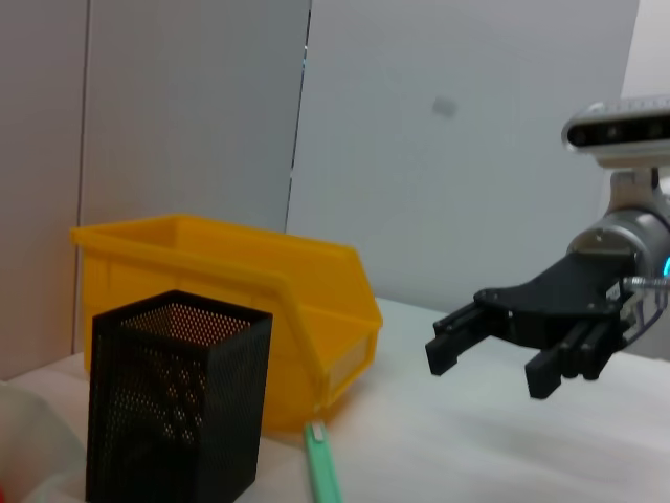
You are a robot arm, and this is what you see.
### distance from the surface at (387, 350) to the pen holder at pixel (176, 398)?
36.9 centimetres

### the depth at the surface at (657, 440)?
53.2 centimetres

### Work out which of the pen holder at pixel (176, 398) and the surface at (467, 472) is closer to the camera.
the pen holder at pixel (176, 398)

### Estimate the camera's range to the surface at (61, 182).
50.5 centimetres

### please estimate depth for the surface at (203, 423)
32.3 centimetres

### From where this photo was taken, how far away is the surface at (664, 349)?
225.2 centimetres

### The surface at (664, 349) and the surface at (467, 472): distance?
211.4 centimetres

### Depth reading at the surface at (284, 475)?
41.2 centimetres

